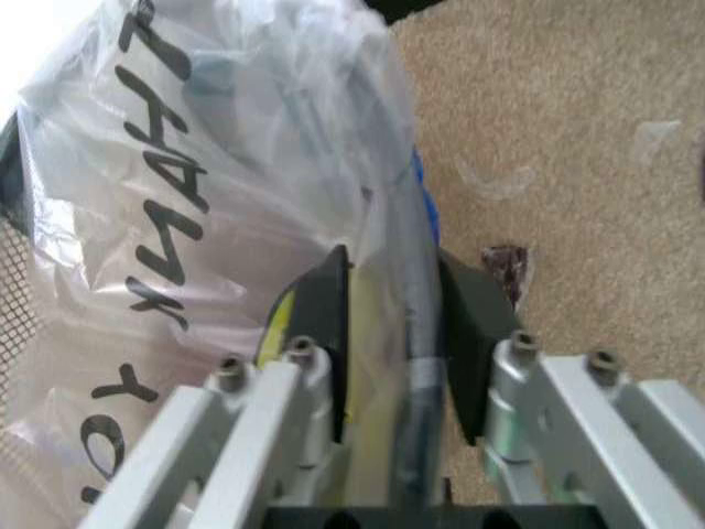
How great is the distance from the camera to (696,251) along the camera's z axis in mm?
284

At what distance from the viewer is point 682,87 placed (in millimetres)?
306

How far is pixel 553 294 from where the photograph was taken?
0.313m

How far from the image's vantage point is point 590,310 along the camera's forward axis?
0.990ft

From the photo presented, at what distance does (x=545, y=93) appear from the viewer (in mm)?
345

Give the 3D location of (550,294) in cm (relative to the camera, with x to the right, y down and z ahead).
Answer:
(17.8, 1.9, 31.4)

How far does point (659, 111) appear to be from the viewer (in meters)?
0.310

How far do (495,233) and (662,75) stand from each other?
0.174 metres

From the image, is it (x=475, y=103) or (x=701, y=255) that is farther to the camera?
(x=475, y=103)

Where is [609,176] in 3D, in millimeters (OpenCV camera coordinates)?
(232, -60, 314)

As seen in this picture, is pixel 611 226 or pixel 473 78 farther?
pixel 473 78

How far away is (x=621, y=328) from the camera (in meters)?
0.292

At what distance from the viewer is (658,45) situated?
317 millimetres

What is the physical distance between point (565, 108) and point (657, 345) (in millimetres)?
173

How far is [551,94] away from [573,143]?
0.043m

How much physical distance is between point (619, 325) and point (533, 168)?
0.125 metres

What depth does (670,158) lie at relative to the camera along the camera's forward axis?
30.1 centimetres

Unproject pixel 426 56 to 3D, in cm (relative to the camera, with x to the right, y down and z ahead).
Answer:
(8.6, -17.4, 39.5)

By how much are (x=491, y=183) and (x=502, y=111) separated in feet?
0.190

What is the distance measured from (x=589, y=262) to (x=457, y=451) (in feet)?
0.552

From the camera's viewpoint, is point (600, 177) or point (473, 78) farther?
point (473, 78)
